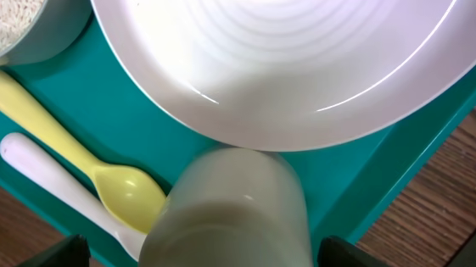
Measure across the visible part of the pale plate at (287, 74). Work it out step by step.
Real size ≈ 15.0 cm
Edge pixels: (129, 74), (463, 74)
Apparent size = 463 - 129 = 334 px
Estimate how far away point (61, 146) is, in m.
0.17
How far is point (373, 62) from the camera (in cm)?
13.7
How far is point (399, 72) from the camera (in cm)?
13.2
